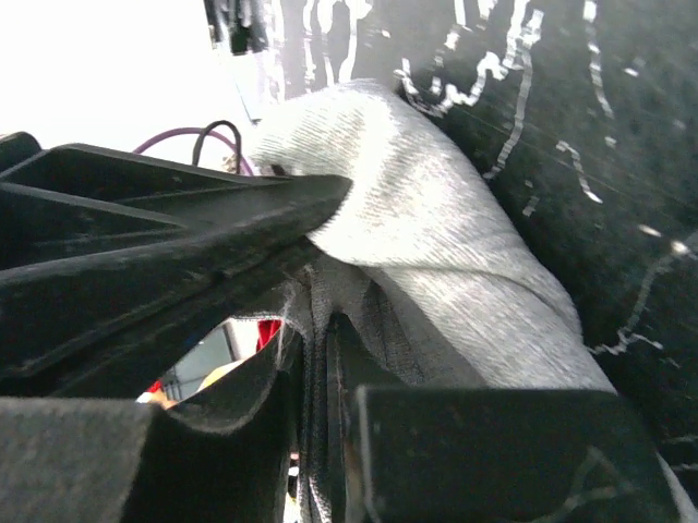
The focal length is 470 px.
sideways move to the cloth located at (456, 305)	right by 3 cm
